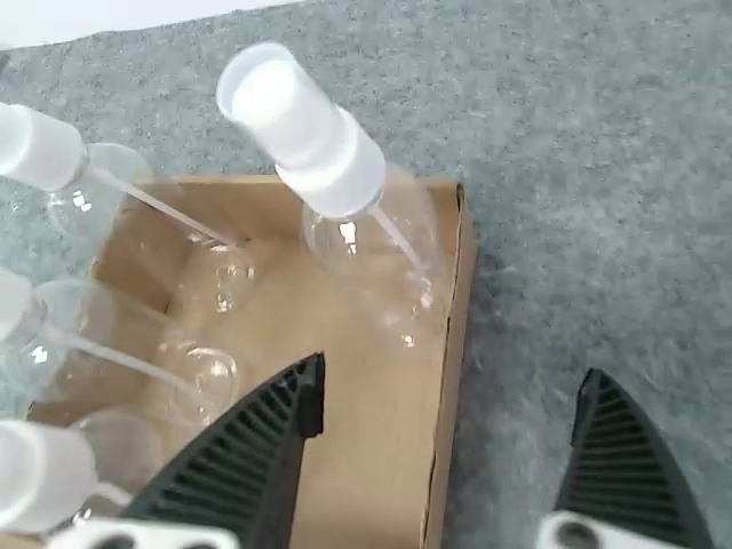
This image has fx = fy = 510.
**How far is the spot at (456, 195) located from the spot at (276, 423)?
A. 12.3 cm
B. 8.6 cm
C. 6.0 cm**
A.

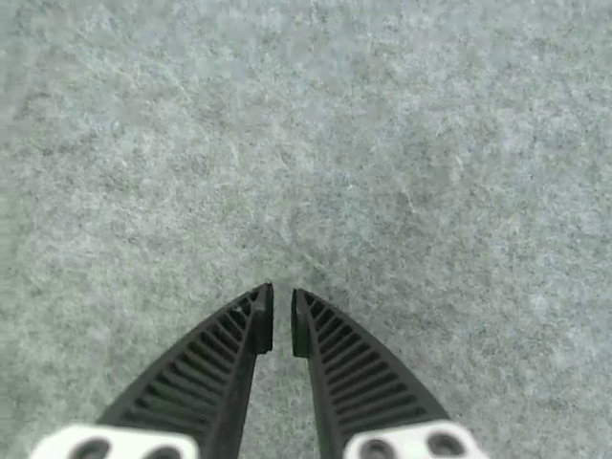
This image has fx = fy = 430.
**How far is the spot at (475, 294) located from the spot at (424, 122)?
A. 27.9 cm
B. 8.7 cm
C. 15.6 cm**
B.

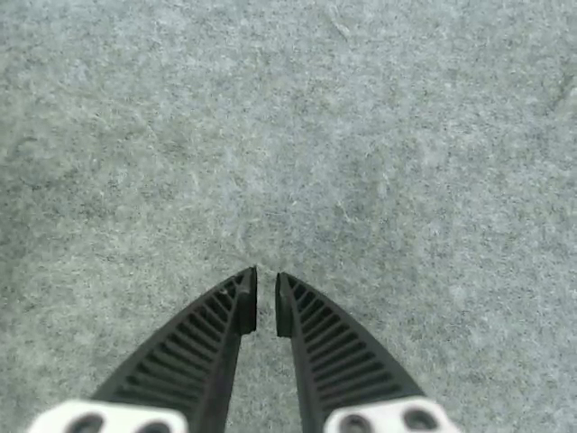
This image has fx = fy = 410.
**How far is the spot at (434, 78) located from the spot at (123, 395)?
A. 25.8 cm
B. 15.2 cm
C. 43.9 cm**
A.

